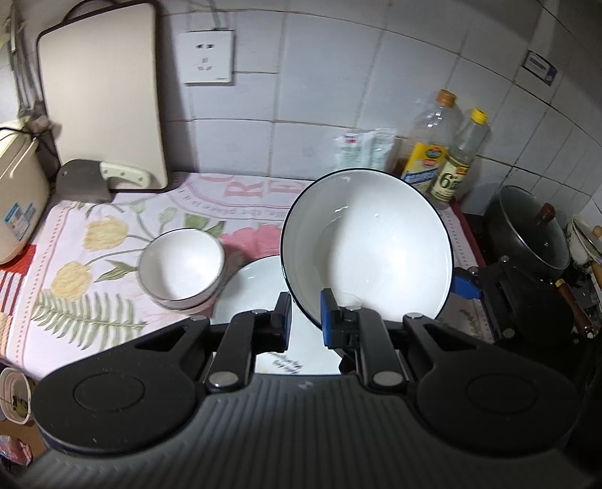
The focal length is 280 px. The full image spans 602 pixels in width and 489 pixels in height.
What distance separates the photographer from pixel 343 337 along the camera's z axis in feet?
0.338

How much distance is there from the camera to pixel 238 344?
7.7 cm

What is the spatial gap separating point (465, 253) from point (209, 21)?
0.646m

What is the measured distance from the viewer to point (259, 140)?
1.679ft

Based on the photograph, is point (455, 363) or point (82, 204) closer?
point (455, 363)

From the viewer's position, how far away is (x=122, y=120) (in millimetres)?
389

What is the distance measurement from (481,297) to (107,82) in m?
0.568

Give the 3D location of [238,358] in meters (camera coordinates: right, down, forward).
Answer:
(-0.018, 0.034, 0.069)

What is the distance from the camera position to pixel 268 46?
0.368 metres

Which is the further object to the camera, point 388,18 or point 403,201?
point 388,18

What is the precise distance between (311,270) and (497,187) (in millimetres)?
696

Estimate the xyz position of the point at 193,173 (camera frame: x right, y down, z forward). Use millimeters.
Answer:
(-230, -122, 544)

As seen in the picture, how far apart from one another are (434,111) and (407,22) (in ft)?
0.561

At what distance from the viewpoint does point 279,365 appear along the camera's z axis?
0.323 meters

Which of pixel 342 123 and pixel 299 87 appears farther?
pixel 342 123

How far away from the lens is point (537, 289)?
13.3 centimetres

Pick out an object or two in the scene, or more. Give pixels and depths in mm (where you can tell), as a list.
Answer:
- white plate (260, 297): 382 mm
- lidded black pot (531, 237): 485 mm
- large white bowl (367, 248): 206 mm
- cleaver (98, 179): 438 mm
- rice cooker (19, 188)
- cutting board (102, 94): 347 mm

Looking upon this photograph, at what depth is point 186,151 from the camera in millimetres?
512
